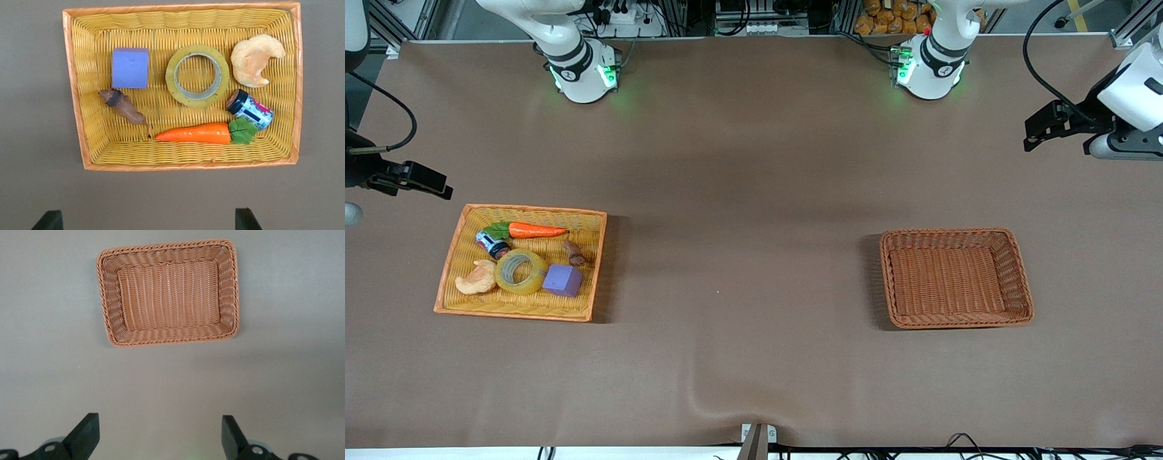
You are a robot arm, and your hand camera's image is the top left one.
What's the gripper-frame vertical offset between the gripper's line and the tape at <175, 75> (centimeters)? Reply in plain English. In the end effector frame, the vertical misalignment between the approach axis and the tape at <175, 75> is 7.3 centimeters up.
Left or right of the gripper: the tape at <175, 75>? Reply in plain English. With respect to the fingers, the tape at <175, 75> is located on the right.
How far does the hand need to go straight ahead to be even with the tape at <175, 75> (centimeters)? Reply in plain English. The forward distance from the fingertips along the tool axis to the tape at <175, 75> is 36.8 centimeters.
